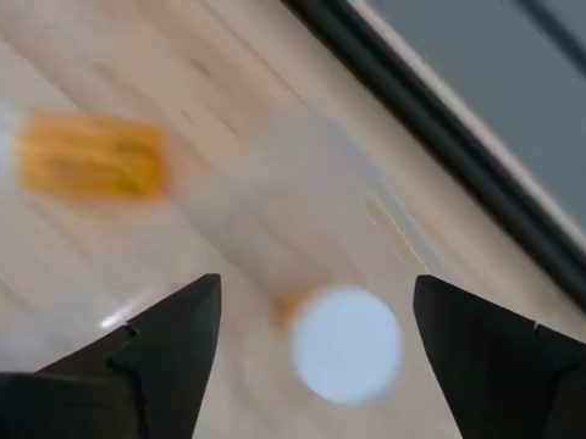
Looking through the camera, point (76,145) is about 18 cm away.
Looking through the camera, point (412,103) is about 23 cm away.
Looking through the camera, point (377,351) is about 16 cm away.
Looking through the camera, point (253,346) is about 22 cm away.
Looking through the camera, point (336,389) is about 15 cm away.
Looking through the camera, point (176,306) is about 8 cm away.
